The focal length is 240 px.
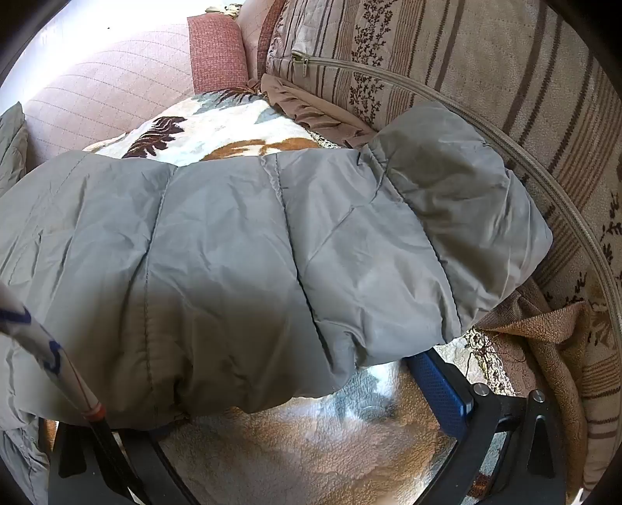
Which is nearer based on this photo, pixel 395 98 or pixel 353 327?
pixel 353 327

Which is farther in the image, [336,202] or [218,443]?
[336,202]

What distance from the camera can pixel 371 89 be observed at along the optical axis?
0.570 ft

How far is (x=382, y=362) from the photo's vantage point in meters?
0.088

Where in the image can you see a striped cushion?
(485, 70)

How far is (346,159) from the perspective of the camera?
0.146m

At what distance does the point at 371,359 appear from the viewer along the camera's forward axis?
85 mm

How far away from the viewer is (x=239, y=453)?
7.5cm

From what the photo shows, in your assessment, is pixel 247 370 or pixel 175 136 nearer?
pixel 247 370

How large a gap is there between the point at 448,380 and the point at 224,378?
0.081 m

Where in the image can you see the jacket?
[271,241]

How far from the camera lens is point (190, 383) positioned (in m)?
0.068

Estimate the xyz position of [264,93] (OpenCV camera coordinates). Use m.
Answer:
(-0.056, -0.227, 0.246)

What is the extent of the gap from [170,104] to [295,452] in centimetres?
47.8

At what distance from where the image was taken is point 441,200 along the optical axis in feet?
0.348

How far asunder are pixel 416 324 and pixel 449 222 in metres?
0.055

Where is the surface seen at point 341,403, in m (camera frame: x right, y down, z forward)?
(0.015, 0.058, 0.090)

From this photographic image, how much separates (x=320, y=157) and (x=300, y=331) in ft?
0.368

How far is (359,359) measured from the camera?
0.086 metres
